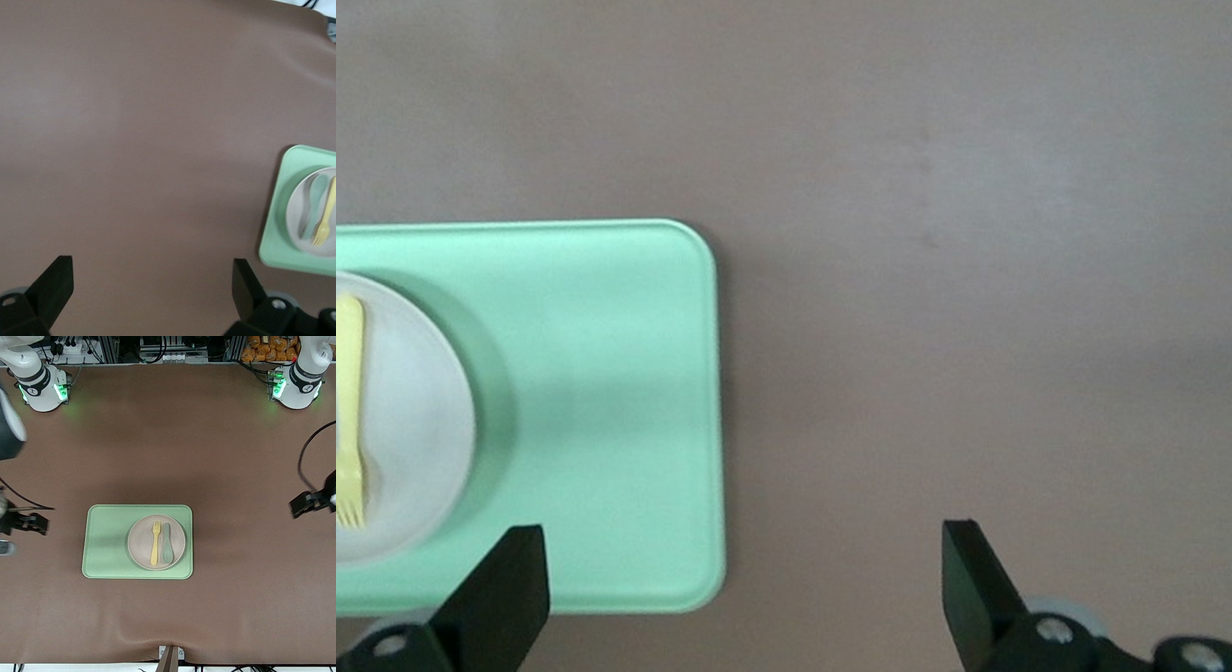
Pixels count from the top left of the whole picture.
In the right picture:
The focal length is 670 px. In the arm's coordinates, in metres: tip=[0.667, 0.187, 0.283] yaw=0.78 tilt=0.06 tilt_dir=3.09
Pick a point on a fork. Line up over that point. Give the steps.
Fork: at (345, 405)
Spot straight below the gripper: (787, 346)
Gap right in the picture ≈ -0.295 m
Gap up in the picture ≈ -0.033 m
Picture right, in the arm's axes = (cos(yaw), sin(yaw)) = (cos(0.78), sin(0.78)) = (0.711, 0.703)
Picture up, in the arm's axes = (-sin(yaw), cos(yaw)) = (-0.703, 0.711)
Move = gap right × picture right + gap up × picture up = -0.295 × (0.711, 0.703) + (-0.033) × (-0.703, 0.711) = (-0.187, -0.231) m
Goal = tip + move = (0.667, 0.187) + (-0.187, -0.231) = (0.480, -0.044) m
Length of the move = √((-0.187)² + (-0.231)²) = 0.297 m
Lined up already (within 0.02 m)? 0.297 ≥ 0.02, so no
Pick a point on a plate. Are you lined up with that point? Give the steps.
Plate: at (411, 405)
Spot straight below the gripper: (787, 346)
Gap right in the picture ≈ -0.253 m
Gap up in the picture ≈ -0.035 m
Picture right, in the arm's axes = (cos(yaw), sin(yaw)) = (cos(0.78), sin(0.78)) = (0.711, 0.703)
Picture up, in the arm's axes = (-sin(yaw), cos(yaw)) = (-0.703, 0.711)
Move = gap right × picture right + gap up × picture up = -0.253 × (0.711, 0.703) + (-0.035) × (-0.703, 0.711) = (-0.155, -0.203) m
Goal = tip + move = (0.667, 0.187) + (-0.155, -0.203) = (0.512, -0.016) m
Length of the move = √((-0.155)² + (-0.203)²) = 0.255 m
Lined up (within 0.02 m)? 0.255 ≥ 0.02, so no
